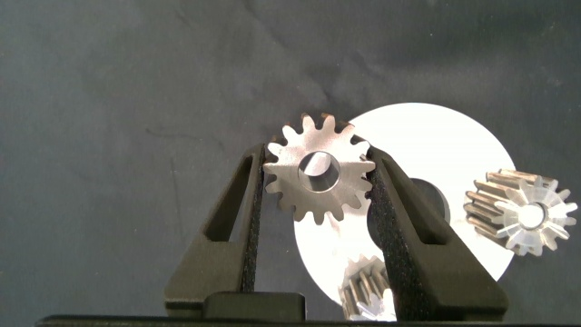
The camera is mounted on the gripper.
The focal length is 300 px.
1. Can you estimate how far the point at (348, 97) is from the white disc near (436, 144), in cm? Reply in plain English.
The straight-line distance between the white disc near (436, 144) and the point at (348, 97) is 5.9cm.
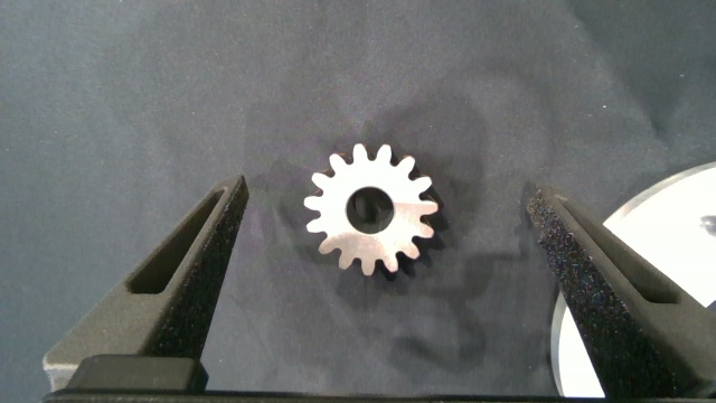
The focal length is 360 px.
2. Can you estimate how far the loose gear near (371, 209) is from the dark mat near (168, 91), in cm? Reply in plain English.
The straight-line distance between the dark mat near (168, 91) and the loose gear near (371, 209) is 9.2cm.
